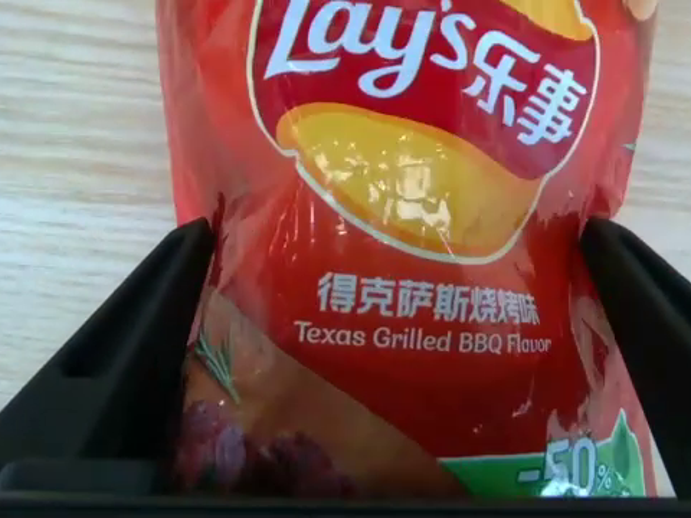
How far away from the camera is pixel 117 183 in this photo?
15.2 cm

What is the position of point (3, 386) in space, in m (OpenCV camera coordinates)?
(-0.099, 0.037, 0.140)

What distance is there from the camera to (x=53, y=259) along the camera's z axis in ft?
0.481

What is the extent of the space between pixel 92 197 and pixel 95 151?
15 mm

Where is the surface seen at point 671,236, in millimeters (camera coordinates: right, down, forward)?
(117, -8, 162)

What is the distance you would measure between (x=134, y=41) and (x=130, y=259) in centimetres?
7.5

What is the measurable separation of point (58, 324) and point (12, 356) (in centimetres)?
1.5

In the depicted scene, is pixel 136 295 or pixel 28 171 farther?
pixel 28 171

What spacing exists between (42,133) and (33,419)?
119mm

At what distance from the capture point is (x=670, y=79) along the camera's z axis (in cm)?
17.4

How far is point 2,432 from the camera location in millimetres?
66

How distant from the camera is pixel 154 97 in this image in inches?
6.21

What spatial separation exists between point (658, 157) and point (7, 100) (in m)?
0.225

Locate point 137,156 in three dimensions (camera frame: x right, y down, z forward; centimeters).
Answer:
(-6.7, -3.3, 15.4)

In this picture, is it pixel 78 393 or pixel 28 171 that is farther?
pixel 28 171

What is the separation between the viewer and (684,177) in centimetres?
16.7

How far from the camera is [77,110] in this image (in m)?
0.155

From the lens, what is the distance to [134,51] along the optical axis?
0.526 feet

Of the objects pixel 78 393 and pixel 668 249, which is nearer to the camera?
pixel 78 393

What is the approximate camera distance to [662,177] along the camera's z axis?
0.545ft

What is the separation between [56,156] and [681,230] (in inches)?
8.42
